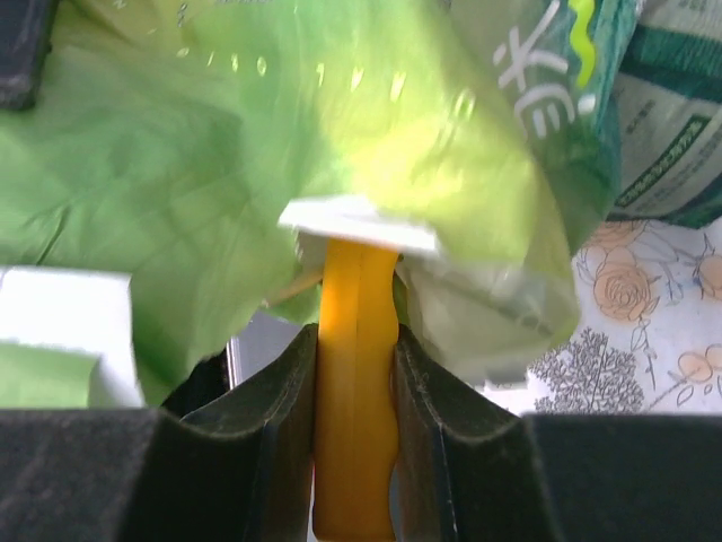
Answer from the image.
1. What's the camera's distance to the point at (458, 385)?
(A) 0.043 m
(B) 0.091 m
B
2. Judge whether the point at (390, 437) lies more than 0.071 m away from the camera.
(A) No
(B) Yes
B
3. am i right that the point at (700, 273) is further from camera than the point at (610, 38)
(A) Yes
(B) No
A
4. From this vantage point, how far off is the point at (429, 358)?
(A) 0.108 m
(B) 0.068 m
A
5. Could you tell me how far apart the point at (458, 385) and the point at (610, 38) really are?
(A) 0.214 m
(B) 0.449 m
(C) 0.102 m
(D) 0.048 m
C
